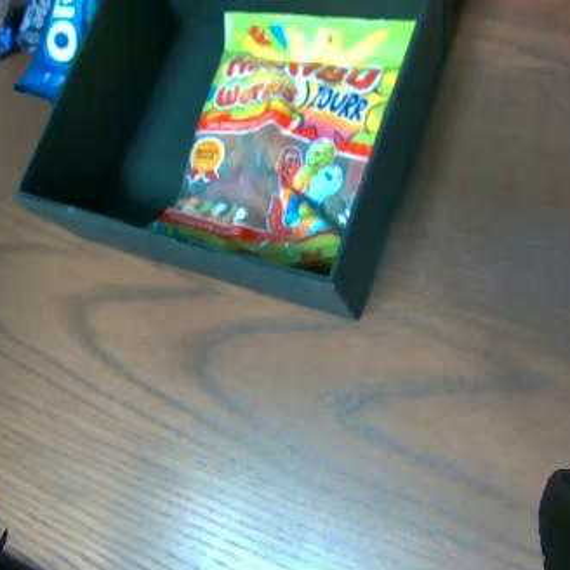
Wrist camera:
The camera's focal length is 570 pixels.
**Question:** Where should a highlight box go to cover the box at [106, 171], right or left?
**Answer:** Left.

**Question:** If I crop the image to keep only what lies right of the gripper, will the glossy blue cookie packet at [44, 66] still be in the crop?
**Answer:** No.

